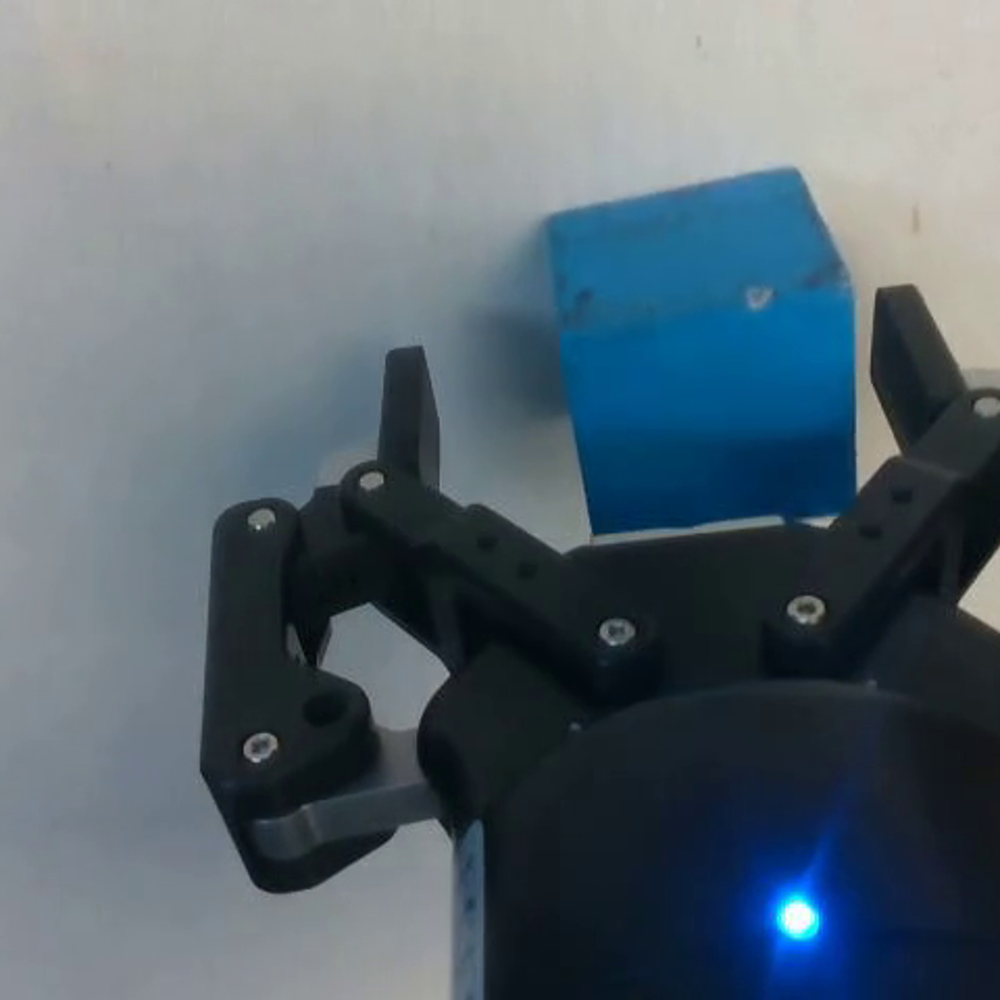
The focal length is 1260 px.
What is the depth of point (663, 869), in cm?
10.7
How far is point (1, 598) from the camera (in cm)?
31.6
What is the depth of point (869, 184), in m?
0.251
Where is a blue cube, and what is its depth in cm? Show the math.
Position in the image: (705, 346)
Edges: (561, 371), (855, 337)
Span in pixels = sqrt((855 - 561)^2 + (371 - 337)^2) = 296 px
Actual span ≈ 5.0 cm
Depth = focal length * actual span / span in pixels = 1260 * 5.0 / 296 = 21.3 cm
